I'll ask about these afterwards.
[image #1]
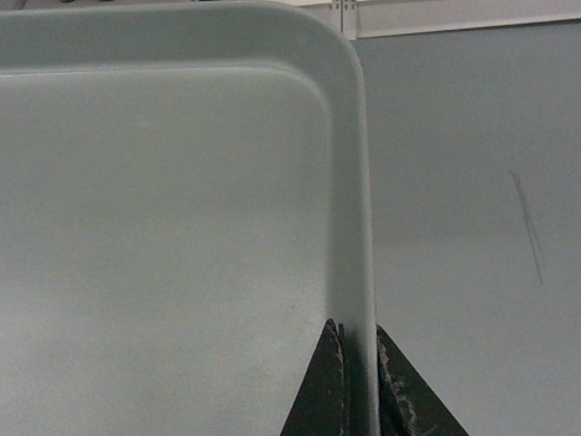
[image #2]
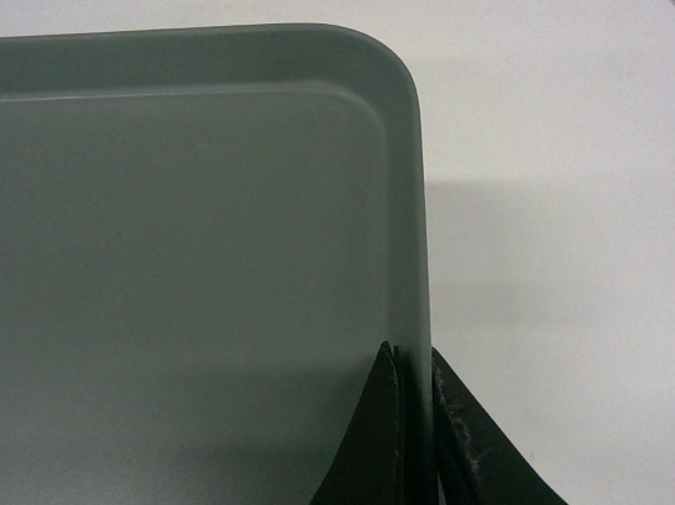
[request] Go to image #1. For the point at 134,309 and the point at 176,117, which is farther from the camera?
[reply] the point at 176,117
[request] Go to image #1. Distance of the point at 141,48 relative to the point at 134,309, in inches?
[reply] approximately 3.1 inches
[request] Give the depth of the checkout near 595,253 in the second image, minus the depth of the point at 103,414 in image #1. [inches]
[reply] 4.3 inches
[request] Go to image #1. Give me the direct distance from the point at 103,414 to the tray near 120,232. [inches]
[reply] approximately 1.7 inches
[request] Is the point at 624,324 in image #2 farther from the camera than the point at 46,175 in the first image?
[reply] yep
